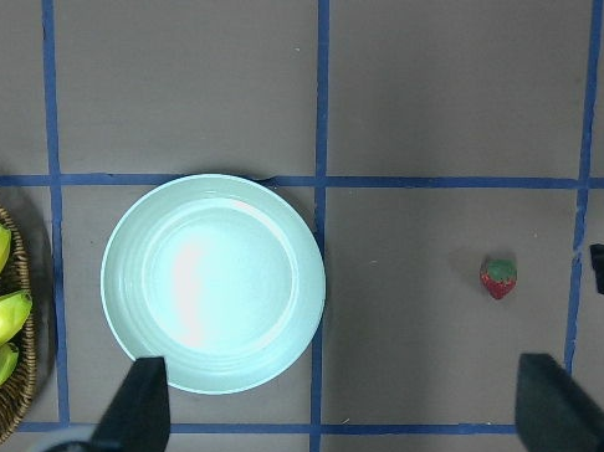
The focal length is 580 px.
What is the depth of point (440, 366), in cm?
54.6
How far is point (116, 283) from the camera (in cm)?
51.4
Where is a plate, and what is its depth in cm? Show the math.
Position in the image: (211, 281)
Edge pixels: (100, 284), (324, 284)
Size in pixels = 324 − 100 = 224 px
Real size ≈ 19.6 cm
Depth = focal length × real size / size in pixels = 580 × 19.6 / 224 = 50.8 cm
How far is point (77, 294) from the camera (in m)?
0.533
